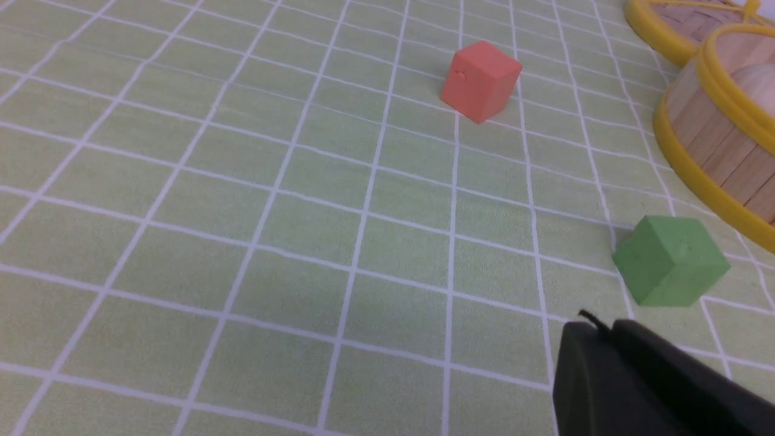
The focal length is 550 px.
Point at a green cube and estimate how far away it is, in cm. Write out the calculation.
Location: (671, 260)
Edges: (630, 294), (705, 227)
Size in pixels = √((705 - 630)² + (294 - 227)²) = 101 px
Real size ≈ 5.2 cm
Depth = focal length · real size / size in pixels = 550 · 5.2 / 101 = 28.3 cm
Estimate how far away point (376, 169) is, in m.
0.311
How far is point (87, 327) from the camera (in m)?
0.203
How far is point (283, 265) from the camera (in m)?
0.246
